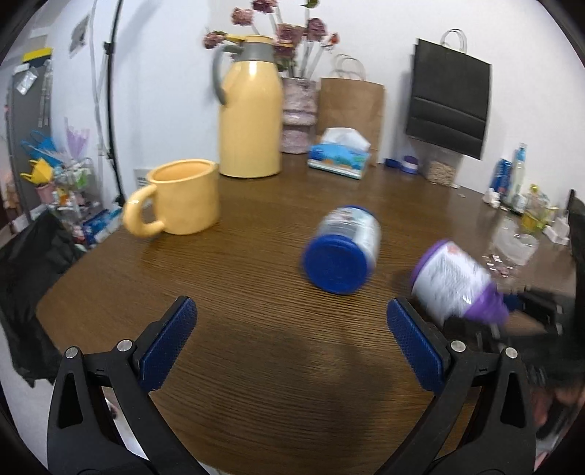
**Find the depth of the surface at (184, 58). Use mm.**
645 millimetres

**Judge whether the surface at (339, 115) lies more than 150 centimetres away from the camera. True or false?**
false

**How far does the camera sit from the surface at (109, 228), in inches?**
43 inches

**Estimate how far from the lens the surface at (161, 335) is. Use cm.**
7 centimetres

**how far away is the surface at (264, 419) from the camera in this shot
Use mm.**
110 millimetres

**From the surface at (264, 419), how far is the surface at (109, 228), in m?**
1.49 metres

